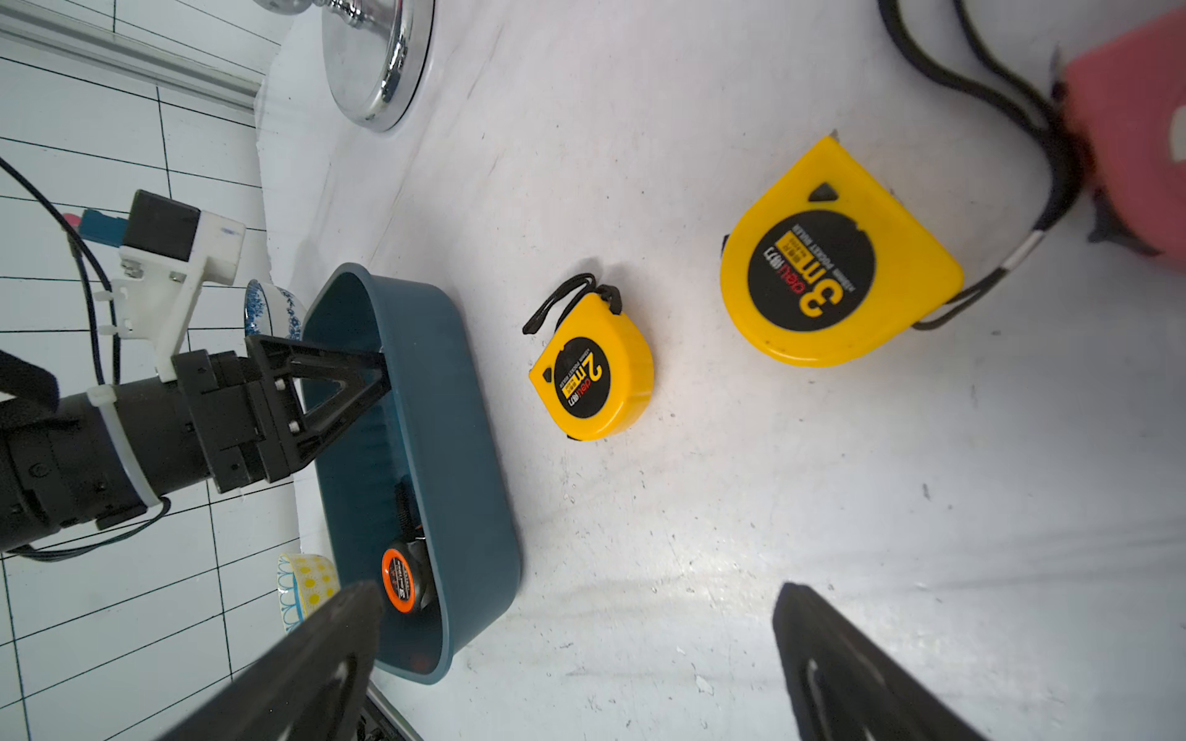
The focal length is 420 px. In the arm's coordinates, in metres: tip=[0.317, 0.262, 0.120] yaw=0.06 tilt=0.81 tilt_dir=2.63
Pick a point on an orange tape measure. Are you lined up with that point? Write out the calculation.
Orange tape measure: pixel (401, 578)
Going straight down, the gripper lands at: (744, 489)
Offset right in the image ≈ -0.238 m
Offset up in the image ≈ -0.110 m
Image right, in the arm's axes = (cos(yaw), sin(yaw)) = (cos(0.06), sin(0.06)) = (0.998, 0.060)
Image up, in the arm's axes = (-sin(yaw), cos(yaw)) = (-0.060, 0.998)
Move = offset right × image right + offset up × image up = -0.238 × (0.998, 0.060) + (-0.110) × (-0.060, 0.998) = (-0.231, -0.124) m
Target = tip + move = (0.317, 0.262) + (-0.231, -0.124) = (0.086, 0.138) m
Distance to move = √((-0.231)² + (-0.124)²) = 0.262 m
Lined up (within 0.02 m)? 0.262 ≥ 0.02, so no
